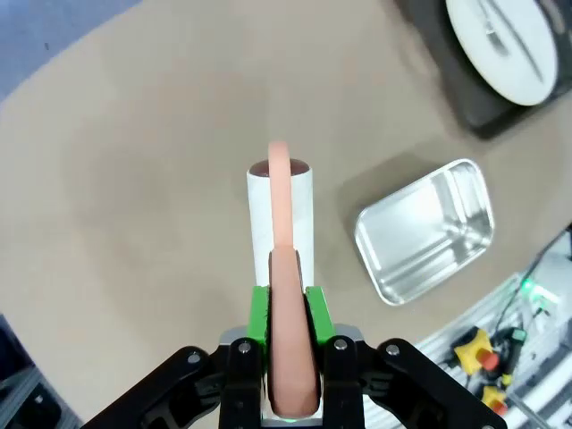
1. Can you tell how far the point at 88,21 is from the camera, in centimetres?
I'd say 96.2cm.
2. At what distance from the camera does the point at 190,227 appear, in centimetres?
37.2cm, roughly.
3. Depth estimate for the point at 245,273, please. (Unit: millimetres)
It's 390mm away.
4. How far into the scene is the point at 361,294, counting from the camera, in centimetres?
About 41.6cm.
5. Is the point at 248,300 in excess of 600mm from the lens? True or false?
False.
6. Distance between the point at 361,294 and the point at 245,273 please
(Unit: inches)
It's about 6.1in.
